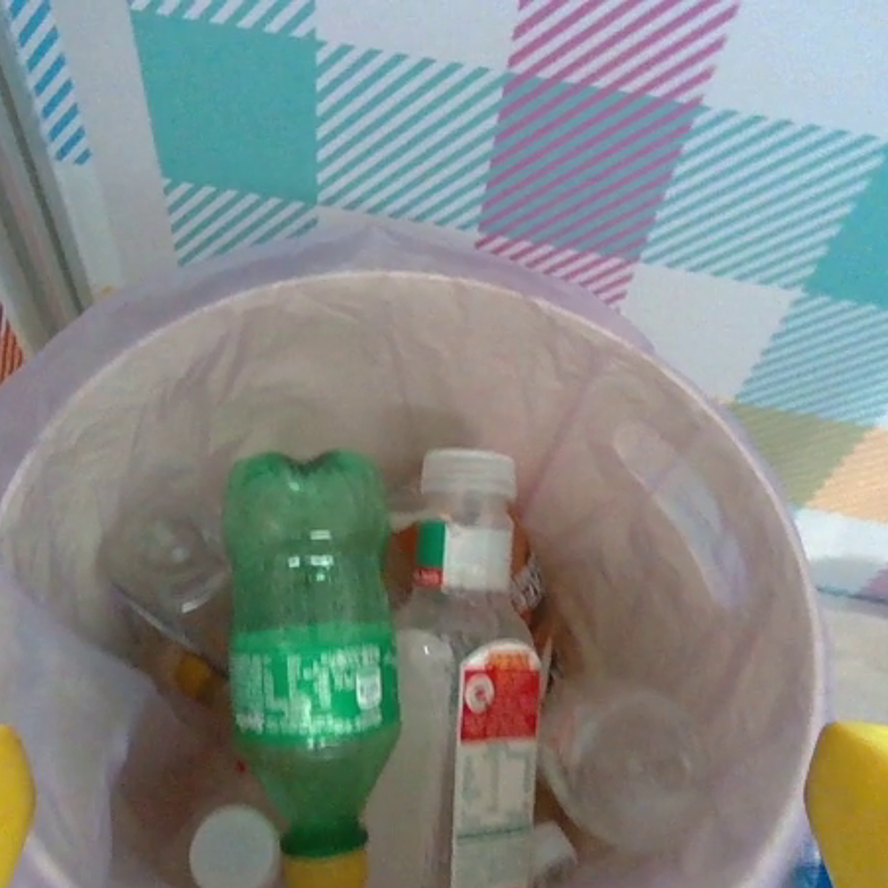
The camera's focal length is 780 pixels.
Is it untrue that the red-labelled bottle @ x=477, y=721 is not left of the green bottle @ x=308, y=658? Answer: no
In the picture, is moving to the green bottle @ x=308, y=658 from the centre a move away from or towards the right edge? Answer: away from
